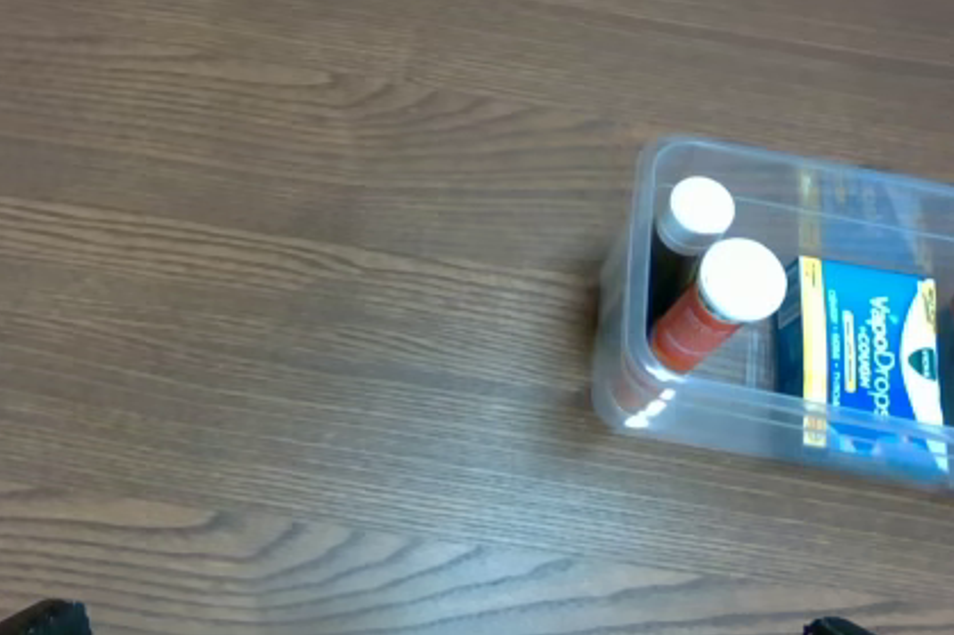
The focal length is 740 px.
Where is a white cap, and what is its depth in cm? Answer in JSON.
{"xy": [740, 272], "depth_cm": 29.0}
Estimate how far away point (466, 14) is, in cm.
50.3
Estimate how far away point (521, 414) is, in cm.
41.0
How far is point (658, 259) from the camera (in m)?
0.35
